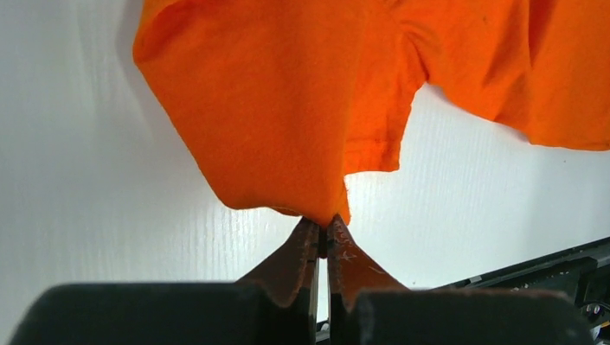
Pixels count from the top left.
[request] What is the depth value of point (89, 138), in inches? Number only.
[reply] 6.7
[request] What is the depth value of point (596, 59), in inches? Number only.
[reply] 12.2
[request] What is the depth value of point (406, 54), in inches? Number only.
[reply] 8.9
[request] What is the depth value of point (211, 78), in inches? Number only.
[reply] 6.7
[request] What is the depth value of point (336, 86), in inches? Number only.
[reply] 6.9
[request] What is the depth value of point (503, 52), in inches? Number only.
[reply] 10.0
